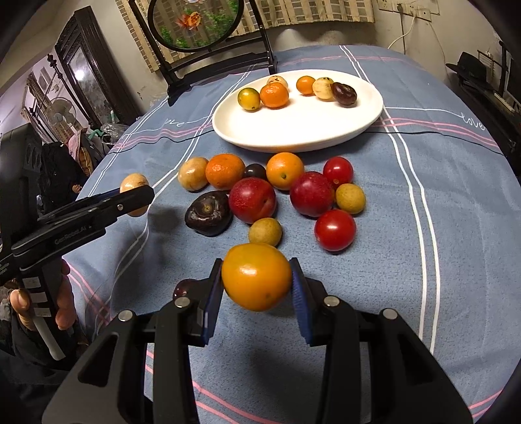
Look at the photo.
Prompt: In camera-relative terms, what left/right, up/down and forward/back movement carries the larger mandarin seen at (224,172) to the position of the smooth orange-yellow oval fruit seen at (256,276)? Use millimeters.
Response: Right 34 mm / down 74 mm / back 110 mm

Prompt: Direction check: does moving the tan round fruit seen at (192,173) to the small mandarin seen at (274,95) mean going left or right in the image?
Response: Right

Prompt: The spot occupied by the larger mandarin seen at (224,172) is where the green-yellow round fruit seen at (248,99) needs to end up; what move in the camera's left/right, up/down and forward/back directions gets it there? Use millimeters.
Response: Left 19 mm / down 143 mm / back 85 mm

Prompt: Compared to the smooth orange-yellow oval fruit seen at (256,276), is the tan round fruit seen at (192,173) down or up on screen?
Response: Up

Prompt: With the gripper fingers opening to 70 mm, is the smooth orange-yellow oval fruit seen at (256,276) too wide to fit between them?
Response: Nope

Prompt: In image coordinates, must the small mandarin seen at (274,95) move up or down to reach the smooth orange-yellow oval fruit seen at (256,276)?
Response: Down

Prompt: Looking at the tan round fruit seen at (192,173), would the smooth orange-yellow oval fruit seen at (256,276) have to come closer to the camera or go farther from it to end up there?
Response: Farther

